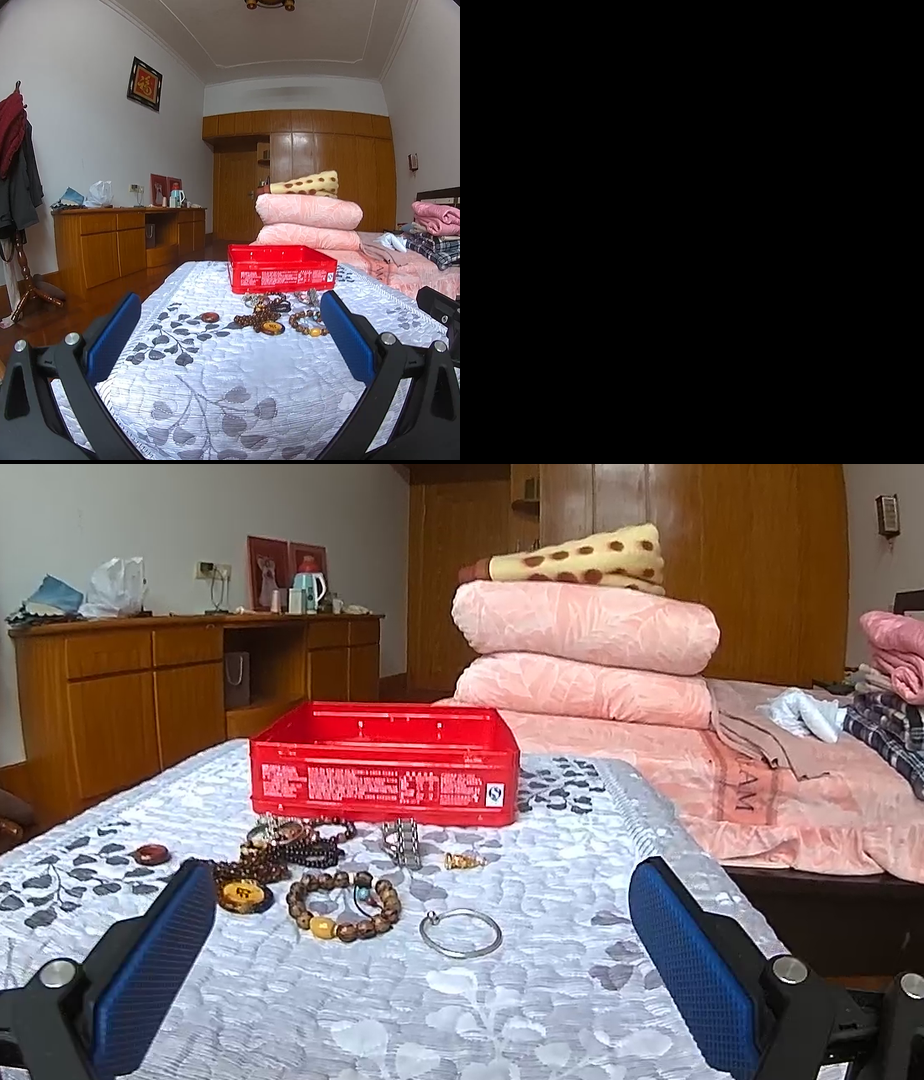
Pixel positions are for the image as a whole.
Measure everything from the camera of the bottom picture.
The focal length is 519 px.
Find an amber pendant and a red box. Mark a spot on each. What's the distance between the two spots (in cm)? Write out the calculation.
Amber pendant: at (239, 893), depth ≈ 31.0 cm
Red box: at (385, 761), depth ≈ 44.5 cm
Difference in the image plane ≈ 11.6 cm
Depth difference = 44.5 − 31.0 = 13.5 cm
Distance = √(difference in the image plane² + depth difference²) = √(11.6² + 13.5²) = 17.8 cm
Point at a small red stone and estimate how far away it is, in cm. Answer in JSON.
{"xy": [151, 854], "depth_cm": 35.5}
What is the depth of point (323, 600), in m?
2.839
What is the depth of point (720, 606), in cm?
310.0
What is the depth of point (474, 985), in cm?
23.8
